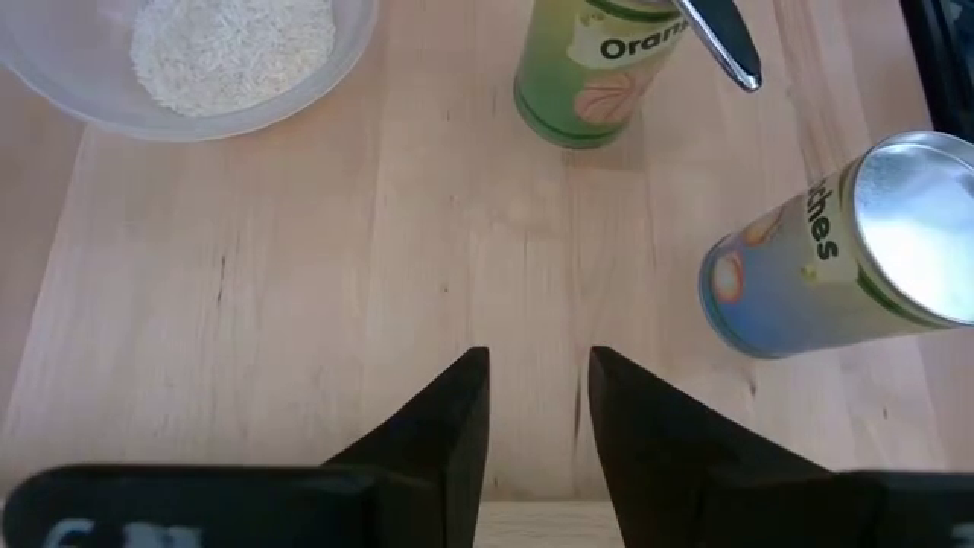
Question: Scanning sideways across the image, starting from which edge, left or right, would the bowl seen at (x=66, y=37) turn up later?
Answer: Right.

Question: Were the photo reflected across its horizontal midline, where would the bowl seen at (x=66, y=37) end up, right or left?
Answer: Left.

